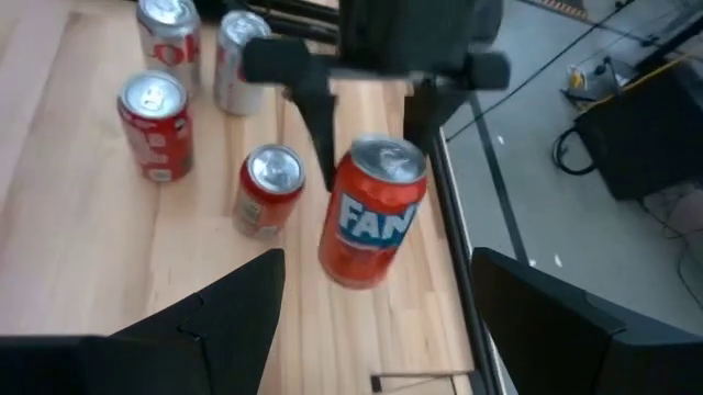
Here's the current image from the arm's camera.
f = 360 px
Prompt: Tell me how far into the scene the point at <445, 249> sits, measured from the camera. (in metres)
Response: The point at <445, 249> sits about 0.520m away.

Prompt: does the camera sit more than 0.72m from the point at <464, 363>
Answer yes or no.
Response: no

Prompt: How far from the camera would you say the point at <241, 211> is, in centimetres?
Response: Roughly 38.1cm.

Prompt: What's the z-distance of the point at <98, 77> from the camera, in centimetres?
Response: Its depth is about 44.7cm.

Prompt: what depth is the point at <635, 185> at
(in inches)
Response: Roughly 80.0in.

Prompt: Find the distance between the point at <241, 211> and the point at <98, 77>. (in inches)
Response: ~10.7in

